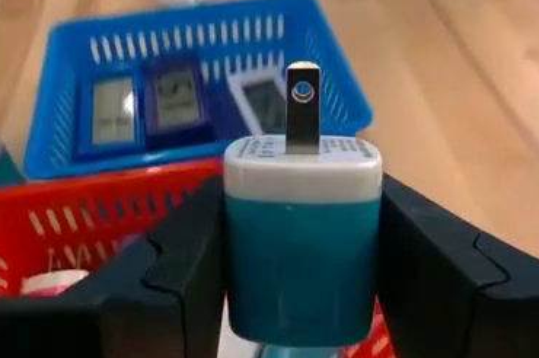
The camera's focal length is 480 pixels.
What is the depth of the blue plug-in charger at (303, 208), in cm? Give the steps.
True size: about 5.2 cm
Edge pixels: (303, 63), (303, 345)
Apparent size = 345 - 63 = 282 px
Distance = focal length * true size / apparent size = 480 * 5.2 / 282 = 8.9 cm
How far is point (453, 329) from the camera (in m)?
0.066
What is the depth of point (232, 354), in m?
0.176
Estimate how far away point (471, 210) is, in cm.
25.0
